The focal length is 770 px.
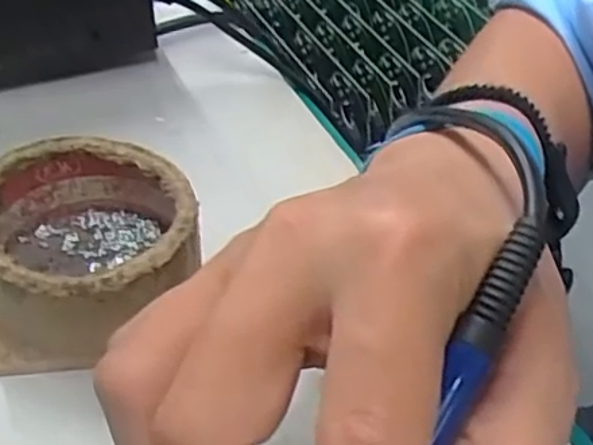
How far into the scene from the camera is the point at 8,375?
0.291 metres

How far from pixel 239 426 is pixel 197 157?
0.261 meters

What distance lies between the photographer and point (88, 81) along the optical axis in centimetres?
42.8

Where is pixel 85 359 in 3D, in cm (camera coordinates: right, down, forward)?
(-7.9, 5.2, 29.4)

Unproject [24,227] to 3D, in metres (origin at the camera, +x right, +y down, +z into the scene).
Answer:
(-0.115, 0.002, 0.332)

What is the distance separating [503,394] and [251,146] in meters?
0.260

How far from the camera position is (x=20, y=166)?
1.036ft

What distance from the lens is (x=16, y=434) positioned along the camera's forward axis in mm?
273

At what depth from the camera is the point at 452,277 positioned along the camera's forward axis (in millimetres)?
159

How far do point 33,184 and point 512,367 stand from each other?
227 millimetres

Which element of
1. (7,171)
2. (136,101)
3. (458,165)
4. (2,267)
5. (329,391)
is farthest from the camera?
(136,101)

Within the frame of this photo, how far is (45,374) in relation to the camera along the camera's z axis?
11.49 inches

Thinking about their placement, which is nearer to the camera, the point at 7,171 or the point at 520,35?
the point at 7,171

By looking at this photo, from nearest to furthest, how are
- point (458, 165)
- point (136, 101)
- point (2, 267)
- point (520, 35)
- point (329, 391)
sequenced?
1. point (329, 391)
2. point (458, 165)
3. point (2, 267)
4. point (520, 35)
5. point (136, 101)

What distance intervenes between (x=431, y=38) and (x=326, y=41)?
0.095 metres

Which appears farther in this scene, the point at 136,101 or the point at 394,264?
the point at 136,101

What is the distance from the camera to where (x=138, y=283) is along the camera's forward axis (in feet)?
0.907

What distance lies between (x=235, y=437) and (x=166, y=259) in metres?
0.134

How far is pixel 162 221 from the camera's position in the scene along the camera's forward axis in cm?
34.5

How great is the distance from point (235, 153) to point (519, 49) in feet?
0.496

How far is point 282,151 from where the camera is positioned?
1.340 ft

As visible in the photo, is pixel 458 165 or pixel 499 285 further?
pixel 458 165

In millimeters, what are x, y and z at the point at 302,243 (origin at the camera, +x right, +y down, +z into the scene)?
(1, 5, 168)
